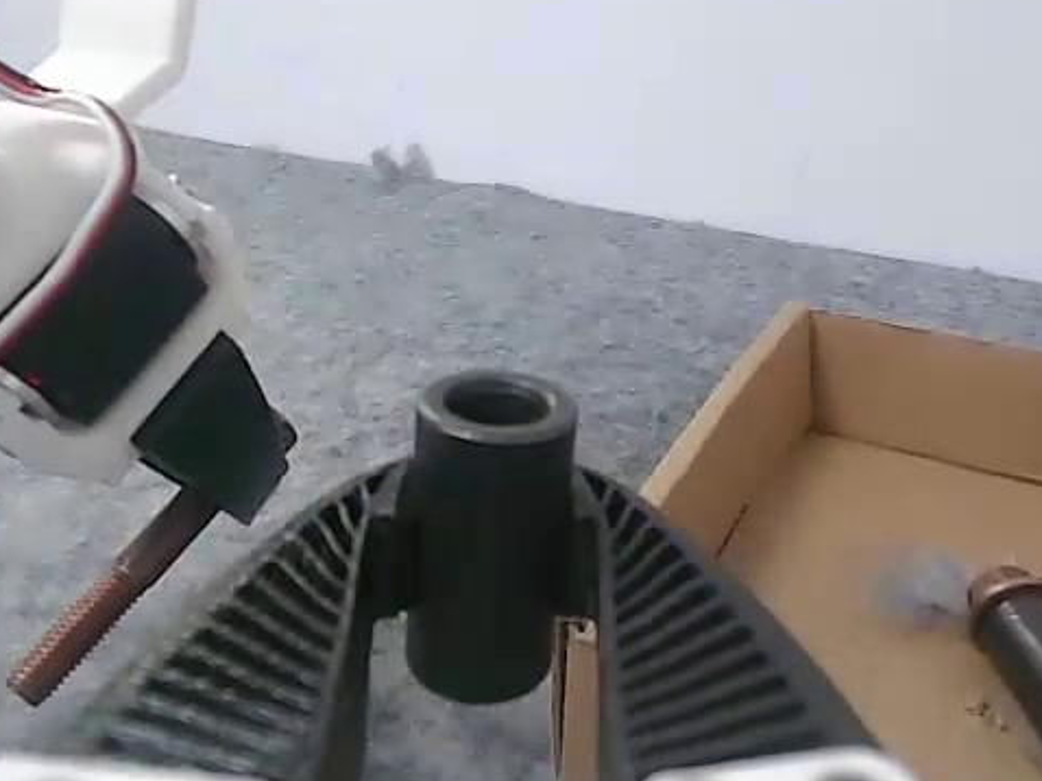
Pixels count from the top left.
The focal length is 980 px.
**Quick check: width of the upright black sleeve (centimeters)?**
around 1.9 cm

**Give me the longest visible dimension of the upright black sleeve. Report lengths in centimeters.**
around 3.8 cm

